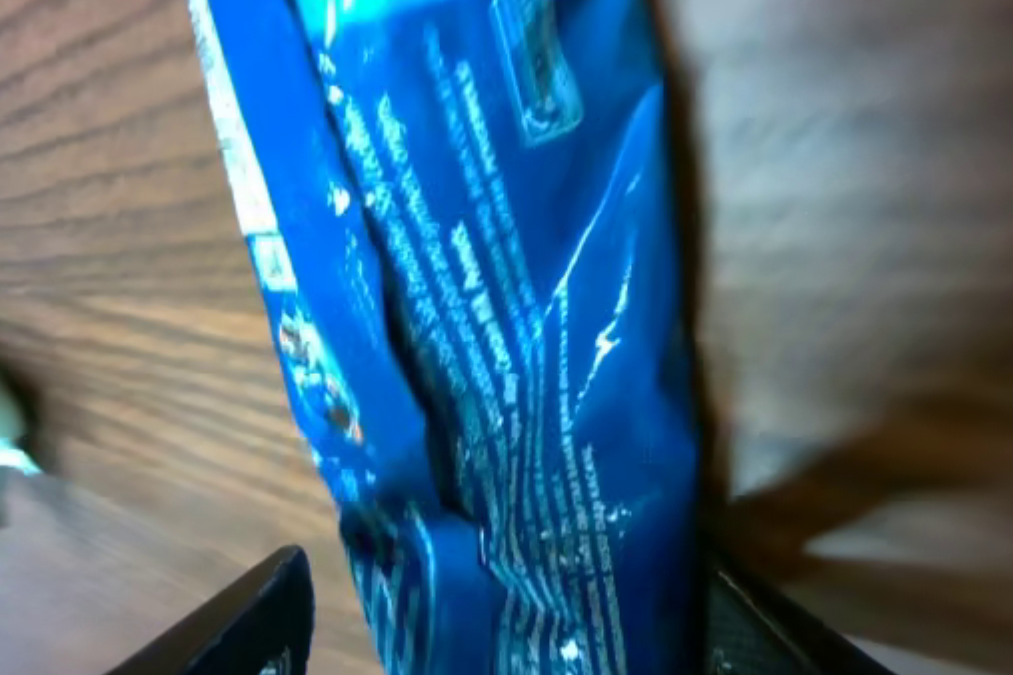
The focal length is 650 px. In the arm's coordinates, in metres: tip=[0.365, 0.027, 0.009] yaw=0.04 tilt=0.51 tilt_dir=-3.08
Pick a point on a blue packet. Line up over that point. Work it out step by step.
Blue packet: pixel (438, 116)
Spot straight below the gripper: (496, 584)
Offset right in the image ≈ -0.004 m
Offset up in the image ≈ 0.065 m
Image right, in the arm's axes = (cos(yaw), sin(yaw)) = (cos(0.04), sin(0.04)) = (0.999, 0.040)
Image up, in the arm's axes = (-sin(yaw), cos(yaw)) = (-0.040, 0.999)
Move = offset right × image right + offset up × image up = -0.004 × (0.999, 0.040) + 0.065 × (-0.040, 0.999) = (-0.007, 0.065) m
New position = tip + move = (0.365, 0.027) + (-0.007, 0.065) = (0.358, 0.092) m
Distance to move = √((-0.007)² + 0.065²) = 0.065 m
Lined up before moving (within 0.02 m)? 0.065 ≥ 0.02, so no
